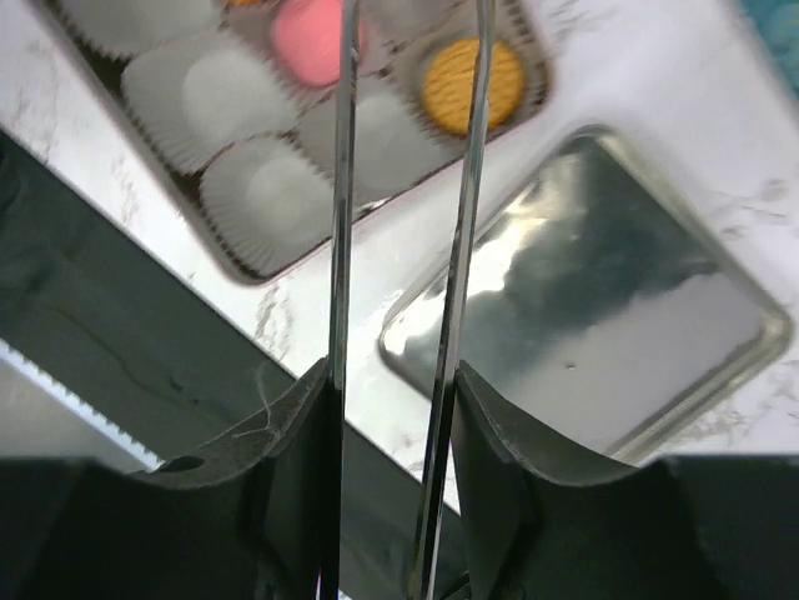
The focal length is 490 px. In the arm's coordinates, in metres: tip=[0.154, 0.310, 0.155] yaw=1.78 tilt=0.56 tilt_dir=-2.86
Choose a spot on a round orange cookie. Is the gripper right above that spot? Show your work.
Round orange cookie: pixel (451, 74)
Spot straight below the gripper: (404, 259)
Gap right in the image ≈ 0.024 m
Gap up in the image ≈ 0.099 m
Image right, in the arm's axes = (cos(yaw), sin(yaw)) = (cos(1.78), sin(1.78)) = (-0.208, 0.978)
Image up, in the arm's axes = (-sin(yaw), cos(yaw)) = (-0.978, -0.208)
Move = gap right × image right + gap up × image up = 0.024 × (-0.208, 0.978) + 0.099 × (-0.978, -0.208) = (-0.102, 0.003) m
Goal = tip + move = (0.154, 0.310) + (-0.102, 0.003) = (0.052, 0.313) m
Distance to move = √((-0.102)² + 0.003²) = 0.102 m
Lined up (within 0.02 m)? 0.102 ≥ 0.02, so no
